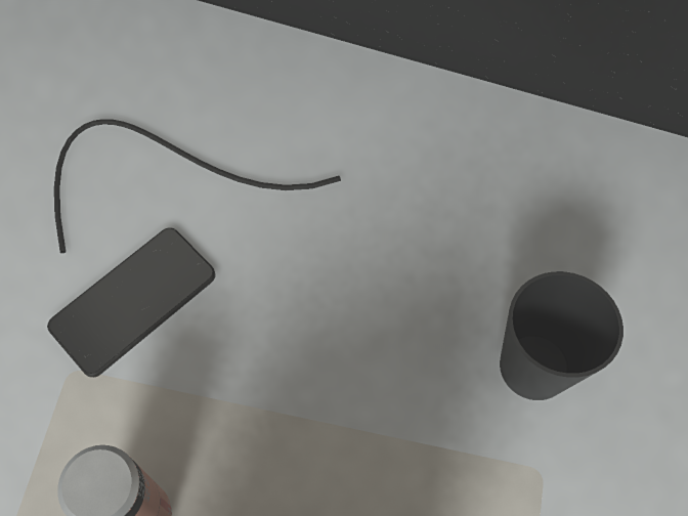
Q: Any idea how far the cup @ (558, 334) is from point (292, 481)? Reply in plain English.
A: ~0.250 meters
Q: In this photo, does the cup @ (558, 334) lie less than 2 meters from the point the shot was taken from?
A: yes
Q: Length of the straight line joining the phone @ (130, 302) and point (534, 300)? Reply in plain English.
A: ~0.341 meters
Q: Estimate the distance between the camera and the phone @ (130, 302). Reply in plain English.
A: The phone @ (130, 302) sits about 0.722 meters away.
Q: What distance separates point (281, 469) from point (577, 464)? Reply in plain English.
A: My estimate is 0.238 meters.
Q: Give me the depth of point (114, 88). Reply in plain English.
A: It's 0.830 meters away.
